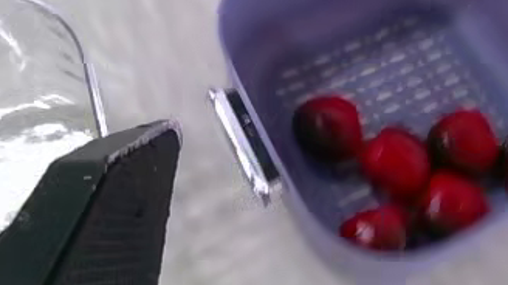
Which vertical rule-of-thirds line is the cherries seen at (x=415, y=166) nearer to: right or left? right
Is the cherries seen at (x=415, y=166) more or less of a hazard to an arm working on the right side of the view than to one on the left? more
